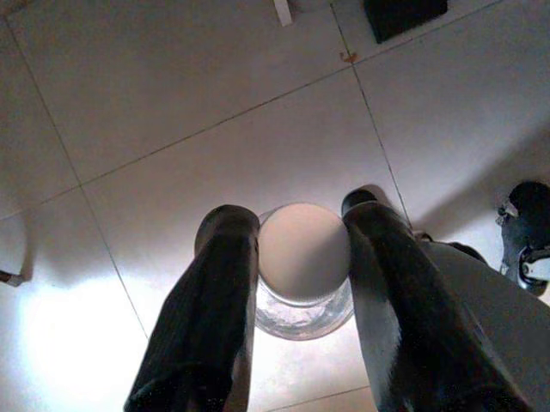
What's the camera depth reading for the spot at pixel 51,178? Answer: Around 0.707 m.
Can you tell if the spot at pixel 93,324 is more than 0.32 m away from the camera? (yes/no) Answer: Yes.
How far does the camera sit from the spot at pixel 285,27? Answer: Around 0.576 m.
